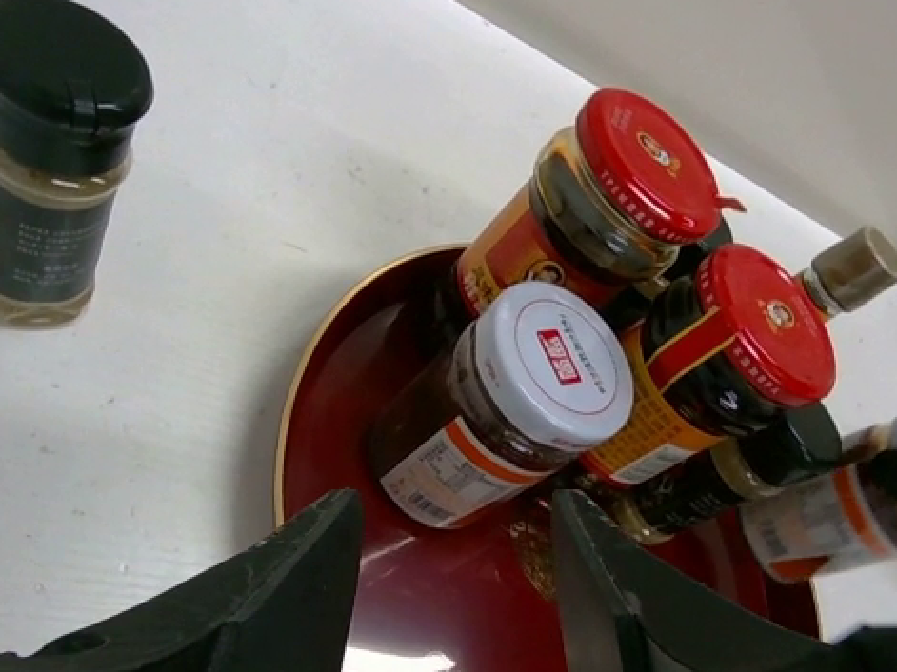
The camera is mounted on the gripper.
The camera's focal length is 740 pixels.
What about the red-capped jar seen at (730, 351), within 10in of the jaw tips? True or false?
true
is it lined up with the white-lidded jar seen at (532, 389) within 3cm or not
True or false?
false
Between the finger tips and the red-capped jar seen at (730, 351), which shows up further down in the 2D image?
the finger tips
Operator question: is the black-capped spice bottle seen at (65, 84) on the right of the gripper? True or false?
false
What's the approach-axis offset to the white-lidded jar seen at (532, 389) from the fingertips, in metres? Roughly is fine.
0.08m
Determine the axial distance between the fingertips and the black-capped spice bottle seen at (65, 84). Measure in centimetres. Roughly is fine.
10cm
